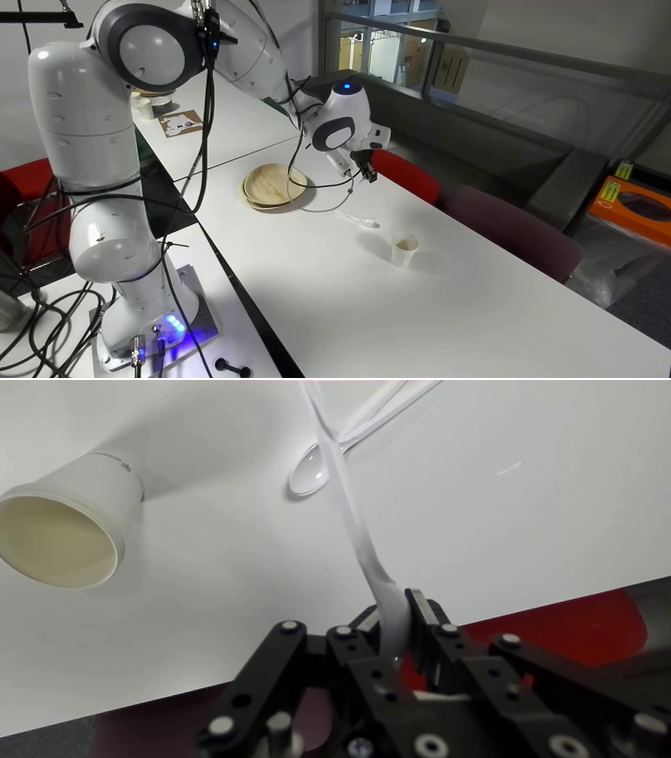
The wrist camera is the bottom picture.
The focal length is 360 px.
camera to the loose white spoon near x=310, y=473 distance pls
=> Roughly 0.310 metres
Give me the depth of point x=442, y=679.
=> Roughly 0.117 metres
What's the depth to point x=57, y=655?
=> Roughly 0.454 metres
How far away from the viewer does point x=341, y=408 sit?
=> Roughly 0.297 metres
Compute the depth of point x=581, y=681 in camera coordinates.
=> Roughly 0.099 metres
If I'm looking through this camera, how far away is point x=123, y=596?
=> Roughly 0.403 metres
